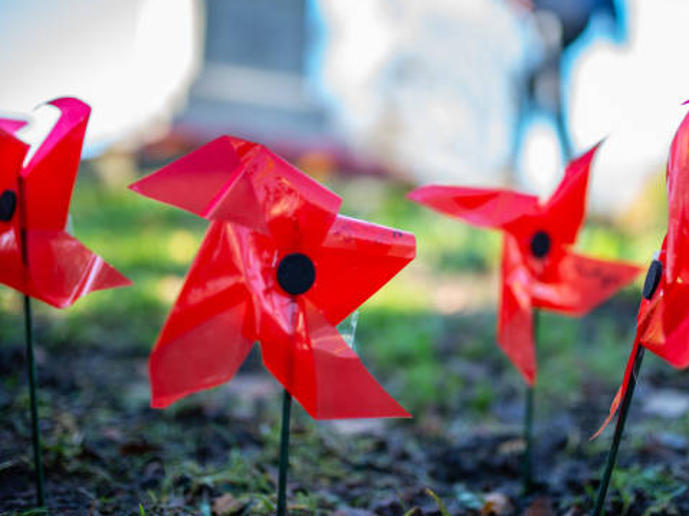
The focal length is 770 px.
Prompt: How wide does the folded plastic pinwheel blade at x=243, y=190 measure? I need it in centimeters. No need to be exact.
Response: around 3 cm

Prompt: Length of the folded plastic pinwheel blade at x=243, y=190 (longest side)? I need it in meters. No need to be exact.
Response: around 0.09 m

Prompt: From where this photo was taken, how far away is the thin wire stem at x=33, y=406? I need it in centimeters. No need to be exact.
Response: around 37 cm

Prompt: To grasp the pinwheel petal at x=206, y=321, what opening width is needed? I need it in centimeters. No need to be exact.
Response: around 4 cm

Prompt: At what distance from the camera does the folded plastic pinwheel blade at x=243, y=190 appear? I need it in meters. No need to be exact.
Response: around 0.31 m

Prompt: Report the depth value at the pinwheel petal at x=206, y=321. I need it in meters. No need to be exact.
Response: around 0.34 m

